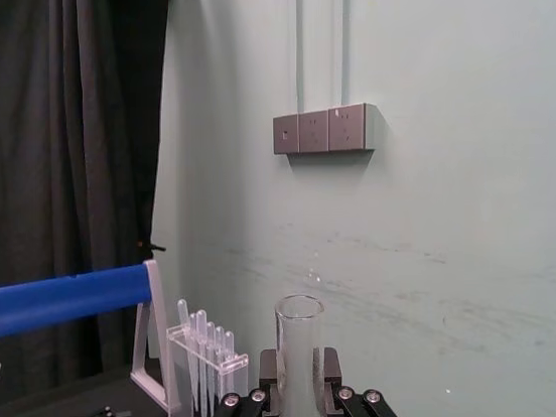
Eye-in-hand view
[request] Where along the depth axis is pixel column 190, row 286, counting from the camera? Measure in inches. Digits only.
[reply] 54.7
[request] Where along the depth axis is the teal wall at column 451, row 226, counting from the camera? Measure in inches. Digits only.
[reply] 26.2
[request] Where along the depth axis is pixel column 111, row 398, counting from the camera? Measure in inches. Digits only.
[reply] 30.0
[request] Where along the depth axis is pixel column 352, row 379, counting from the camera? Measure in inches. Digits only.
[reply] 33.6
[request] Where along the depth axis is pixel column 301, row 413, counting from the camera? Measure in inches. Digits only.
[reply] 5.6
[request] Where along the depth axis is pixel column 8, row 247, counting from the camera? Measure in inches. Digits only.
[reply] 43.5
